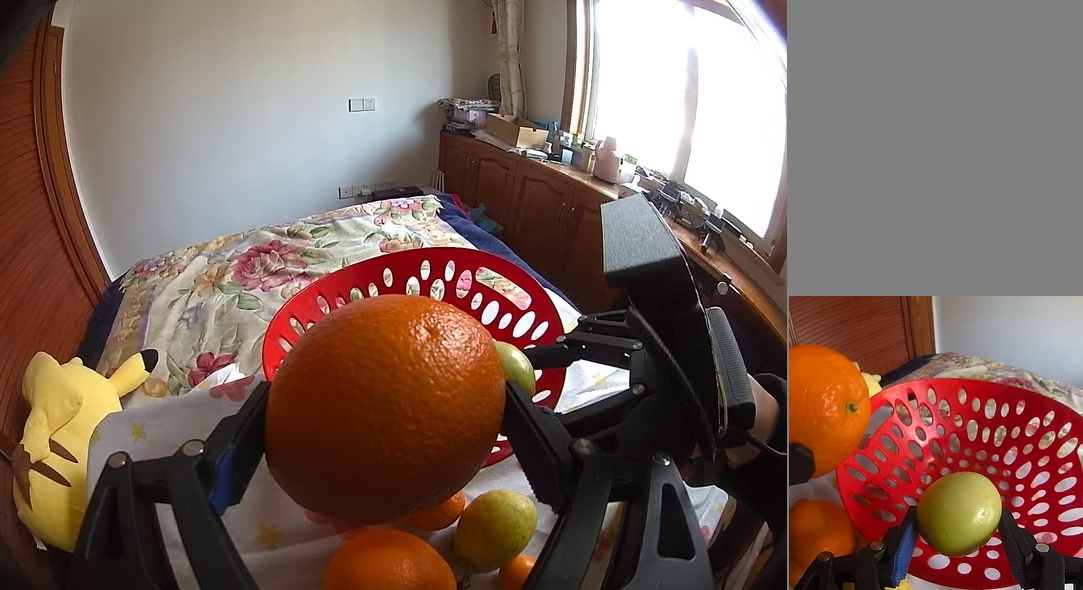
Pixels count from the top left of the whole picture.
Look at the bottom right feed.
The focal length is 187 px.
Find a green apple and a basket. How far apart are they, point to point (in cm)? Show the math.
Green apple: at (959, 514), depth: about 8.5 cm
Basket: at (1024, 419), depth: about 21.8 cm
Difference across the image: about 11.3 cm
Depth difference = 21.8 - 8.5 = 13.3 cm
Straight-line distance = sqrt(difference across the image^2 + depth difference^2) = sqrt(11.3^2 + 13.3^2) = 17.5 cm
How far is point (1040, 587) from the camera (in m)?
0.05
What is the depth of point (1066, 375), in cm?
145.2
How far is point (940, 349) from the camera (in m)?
1.96
